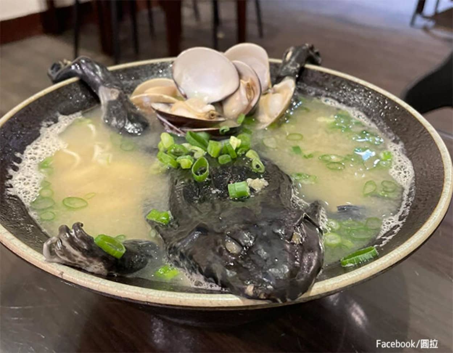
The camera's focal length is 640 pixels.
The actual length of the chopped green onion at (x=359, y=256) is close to 1.6 cm.
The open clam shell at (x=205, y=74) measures 4.2 cm across.
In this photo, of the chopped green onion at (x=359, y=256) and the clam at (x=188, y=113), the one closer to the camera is the chopped green onion.
